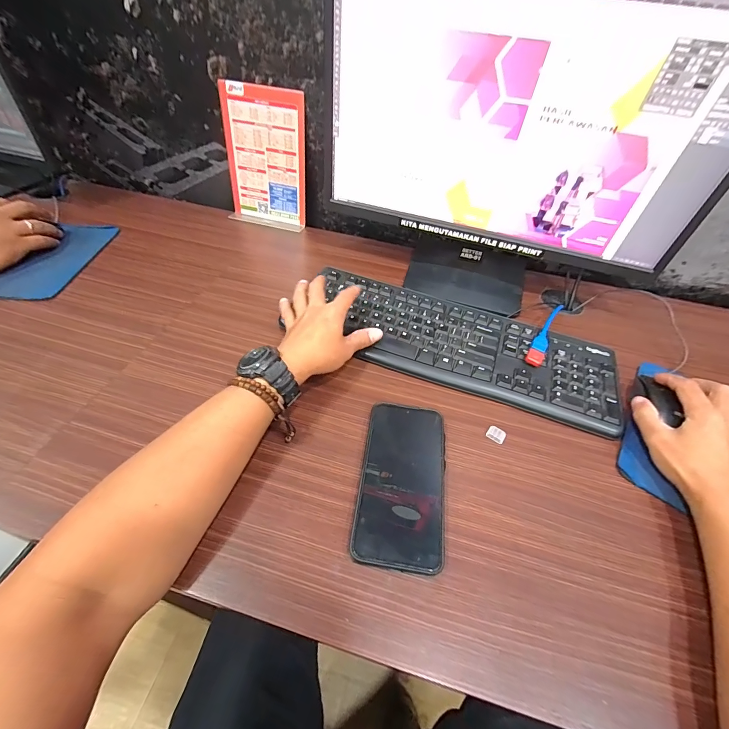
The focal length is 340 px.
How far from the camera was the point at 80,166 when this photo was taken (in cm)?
75.7

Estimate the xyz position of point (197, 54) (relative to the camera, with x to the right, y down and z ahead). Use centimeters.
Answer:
(-26.8, -49.7, 54.7)

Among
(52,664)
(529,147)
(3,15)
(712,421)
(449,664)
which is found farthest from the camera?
(3,15)

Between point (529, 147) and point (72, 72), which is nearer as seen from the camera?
point (529, 147)

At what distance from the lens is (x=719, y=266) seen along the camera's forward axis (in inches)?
22.34

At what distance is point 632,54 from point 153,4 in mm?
667

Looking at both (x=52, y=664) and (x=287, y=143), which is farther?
(x=287, y=143)

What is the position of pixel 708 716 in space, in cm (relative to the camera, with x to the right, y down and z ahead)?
(24.0, 24.5, 23.8)

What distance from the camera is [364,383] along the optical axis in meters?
0.422

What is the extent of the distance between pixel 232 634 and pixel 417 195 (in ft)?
2.254

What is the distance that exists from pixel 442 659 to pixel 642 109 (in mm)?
568

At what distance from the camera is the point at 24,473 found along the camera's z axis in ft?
1.072

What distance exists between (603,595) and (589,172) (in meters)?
0.461

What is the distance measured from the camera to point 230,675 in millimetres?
448

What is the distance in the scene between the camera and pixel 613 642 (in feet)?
0.871

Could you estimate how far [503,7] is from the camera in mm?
358

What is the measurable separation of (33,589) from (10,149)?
0.821 metres

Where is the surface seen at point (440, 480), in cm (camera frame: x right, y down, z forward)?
(7.3, 11.1, 32.7)

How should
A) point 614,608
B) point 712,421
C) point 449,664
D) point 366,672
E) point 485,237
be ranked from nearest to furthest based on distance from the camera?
point 449,664 < point 614,608 < point 712,421 < point 485,237 < point 366,672

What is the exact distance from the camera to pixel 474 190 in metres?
0.475

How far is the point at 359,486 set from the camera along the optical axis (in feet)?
1.064

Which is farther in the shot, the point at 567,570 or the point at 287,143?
the point at 287,143

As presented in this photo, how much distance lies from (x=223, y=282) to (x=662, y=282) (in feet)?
2.502
